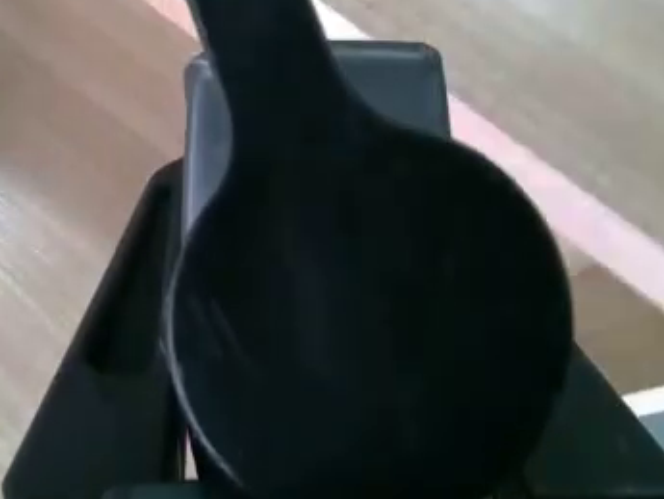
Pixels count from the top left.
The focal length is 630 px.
[request] Checking: how far is pixel 51,182 from my camera right now in metres?
[reply] 0.453 m
[request] Checking: how far is pixel 70,70 from my camera right now in metres?
[reply] 0.495 m
[request] Checking: how far is pixel 609,343 from my camera right now in metres?
[reply] 0.394 m
[request] Checking: how far is pixel 551,110 from my camera right now in metres?
[reply] 0.274 m
[request] Checking: how far is pixel 630,341 from my camera right now in metres?
[reply] 0.380 m
